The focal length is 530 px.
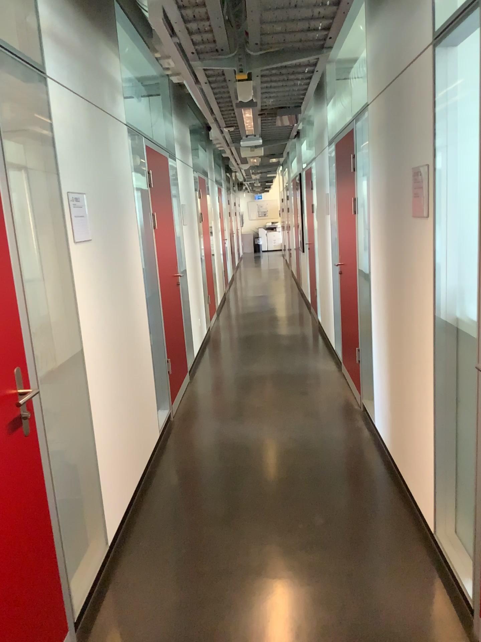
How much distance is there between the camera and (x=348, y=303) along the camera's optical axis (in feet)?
13.8

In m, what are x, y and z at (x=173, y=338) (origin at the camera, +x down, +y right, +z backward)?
(0.22, -0.59, -4.68)

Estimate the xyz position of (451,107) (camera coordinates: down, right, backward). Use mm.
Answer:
(-791, 812, -2035)

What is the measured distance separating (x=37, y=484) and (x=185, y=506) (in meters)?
1.29

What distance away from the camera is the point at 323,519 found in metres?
2.71

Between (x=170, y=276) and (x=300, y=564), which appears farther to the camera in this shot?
(x=170, y=276)

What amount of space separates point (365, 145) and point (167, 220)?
1895 mm

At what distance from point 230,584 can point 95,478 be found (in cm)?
75

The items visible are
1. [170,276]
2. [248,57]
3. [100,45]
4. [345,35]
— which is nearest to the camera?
[248,57]

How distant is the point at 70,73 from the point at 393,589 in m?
2.61

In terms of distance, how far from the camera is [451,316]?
7.00 feet

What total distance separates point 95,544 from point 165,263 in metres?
2.49

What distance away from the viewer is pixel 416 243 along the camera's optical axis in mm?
2408

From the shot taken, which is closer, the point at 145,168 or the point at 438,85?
the point at 438,85

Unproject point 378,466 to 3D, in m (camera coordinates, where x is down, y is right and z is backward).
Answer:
(0.93, 0.84, -3.22)

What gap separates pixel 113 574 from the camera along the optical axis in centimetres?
240

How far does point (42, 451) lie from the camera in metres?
1.84

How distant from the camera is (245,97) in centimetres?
326

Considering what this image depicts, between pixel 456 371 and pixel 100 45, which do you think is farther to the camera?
pixel 100 45

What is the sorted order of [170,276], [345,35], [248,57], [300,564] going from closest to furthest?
[300,564], [248,57], [345,35], [170,276]

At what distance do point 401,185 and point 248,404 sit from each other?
2495 mm

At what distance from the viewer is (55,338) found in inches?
80.4

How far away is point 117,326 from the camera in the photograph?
292 cm
